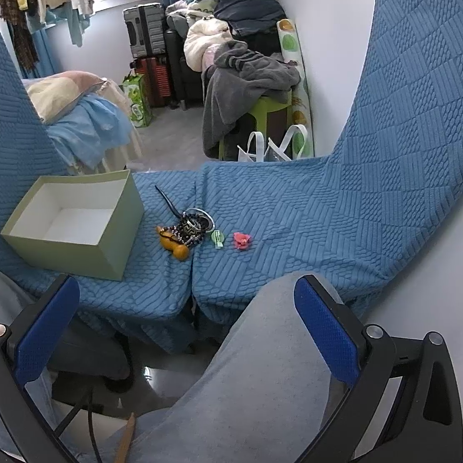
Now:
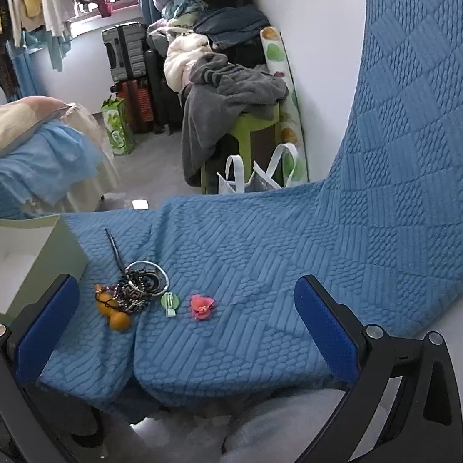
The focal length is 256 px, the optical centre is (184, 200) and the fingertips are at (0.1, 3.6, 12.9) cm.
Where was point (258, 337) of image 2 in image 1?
[283, 263]
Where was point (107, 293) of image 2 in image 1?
[168, 231]
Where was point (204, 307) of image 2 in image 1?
[245, 240]
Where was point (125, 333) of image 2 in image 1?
[185, 261]
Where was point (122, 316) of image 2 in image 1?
[183, 248]
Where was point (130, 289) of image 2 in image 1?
[188, 227]
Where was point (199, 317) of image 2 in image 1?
[241, 247]
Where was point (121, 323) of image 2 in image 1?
[182, 253]
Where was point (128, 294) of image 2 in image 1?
[186, 231]
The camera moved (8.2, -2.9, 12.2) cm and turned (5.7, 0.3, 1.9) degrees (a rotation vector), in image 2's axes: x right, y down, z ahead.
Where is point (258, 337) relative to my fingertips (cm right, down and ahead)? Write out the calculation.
Match in image 1: (283, 263)
Lens distortion: too large to triangulate
Estimated depth ~ 28.1 cm
Right of the camera ~ 9.3 cm
Down from the camera ~ 17.3 cm
Offset = (right, down, depth) - fingertips = (9.3, 17.3, 28.1) - (0.1, 3.6, 12.9) = (9.2, 13.7, 15.2) cm
Would closing now pinch that exact spot? no
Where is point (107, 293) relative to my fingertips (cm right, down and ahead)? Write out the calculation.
Match in image 1: (168, 231)
Lens distortion: too large to triangulate
Estimated depth ~ 33.6 cm
Right of the camera ~ -11.0 cm
Down from the camera ~ 13.2 cm
Offset = (right, down, depth) - fingertips = (-11.0, 13.2, 33.6) - (0.1, 3.6, 12.9) = (-11.1, 9.6, 20.7) cm
Would closing now pinch that exact spot? no
